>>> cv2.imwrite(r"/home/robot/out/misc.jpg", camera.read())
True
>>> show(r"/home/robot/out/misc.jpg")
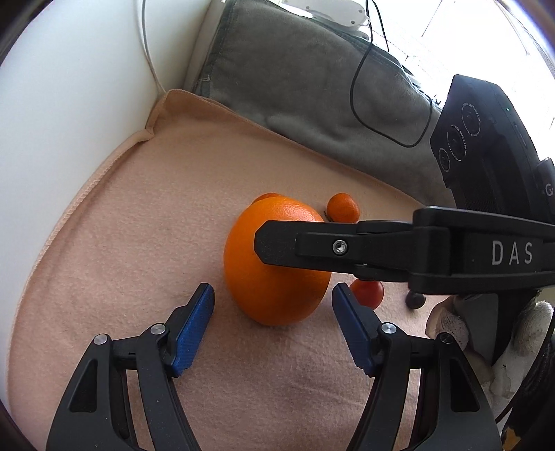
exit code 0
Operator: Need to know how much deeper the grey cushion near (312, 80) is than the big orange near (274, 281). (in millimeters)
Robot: Approximately 131 millimeters.
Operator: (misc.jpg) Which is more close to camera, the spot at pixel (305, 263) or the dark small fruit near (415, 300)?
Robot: The spot at pixel (305, 263).
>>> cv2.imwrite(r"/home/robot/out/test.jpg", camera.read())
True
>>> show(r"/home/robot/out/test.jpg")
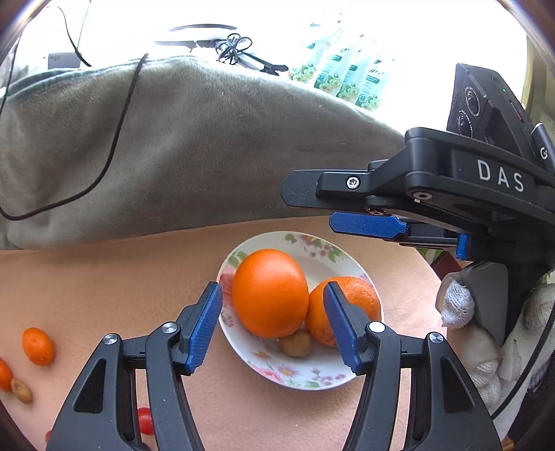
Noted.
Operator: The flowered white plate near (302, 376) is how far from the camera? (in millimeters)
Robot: Approximately 141 millimeters.
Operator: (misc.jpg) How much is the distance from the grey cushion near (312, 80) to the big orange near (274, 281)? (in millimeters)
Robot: Approximately 262 millimeters.
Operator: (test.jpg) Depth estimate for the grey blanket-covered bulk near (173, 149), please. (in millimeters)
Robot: Approximately 151 millimeters.
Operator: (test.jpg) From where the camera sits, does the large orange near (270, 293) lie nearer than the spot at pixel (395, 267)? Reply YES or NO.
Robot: YES.
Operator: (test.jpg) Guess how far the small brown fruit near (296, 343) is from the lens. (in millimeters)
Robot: Approximately 163 millimeters.
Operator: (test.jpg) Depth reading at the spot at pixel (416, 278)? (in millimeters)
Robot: Approximately 307 millimeters.
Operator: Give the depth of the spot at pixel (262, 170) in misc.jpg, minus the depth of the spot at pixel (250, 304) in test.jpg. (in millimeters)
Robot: 78 millimeters.
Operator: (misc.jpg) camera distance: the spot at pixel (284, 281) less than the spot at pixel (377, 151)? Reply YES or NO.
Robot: YES.
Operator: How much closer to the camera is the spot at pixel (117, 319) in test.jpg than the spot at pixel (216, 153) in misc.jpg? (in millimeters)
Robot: 73 millimeters.
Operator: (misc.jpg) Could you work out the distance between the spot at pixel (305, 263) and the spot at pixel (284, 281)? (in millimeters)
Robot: Approximately 20 millimeters.
